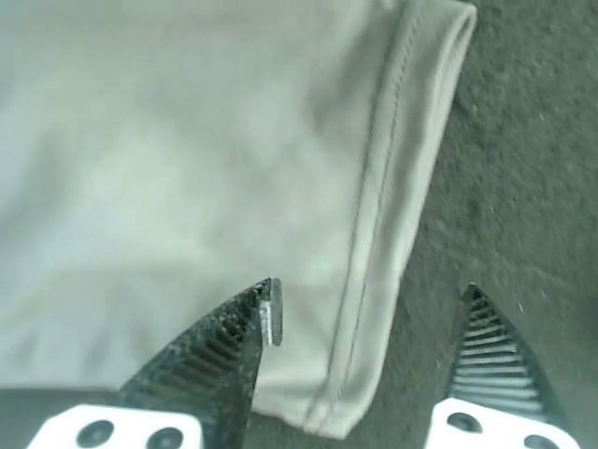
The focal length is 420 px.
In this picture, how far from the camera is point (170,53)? 16.7 cm
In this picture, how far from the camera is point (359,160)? 17.6 cm
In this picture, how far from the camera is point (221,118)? 17.4 cm
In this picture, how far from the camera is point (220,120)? 17.4 cm
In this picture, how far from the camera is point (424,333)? 19.6 cm
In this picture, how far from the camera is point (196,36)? 16.5 cm
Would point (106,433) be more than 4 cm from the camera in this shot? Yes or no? yes
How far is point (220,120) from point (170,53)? 3.1 cm
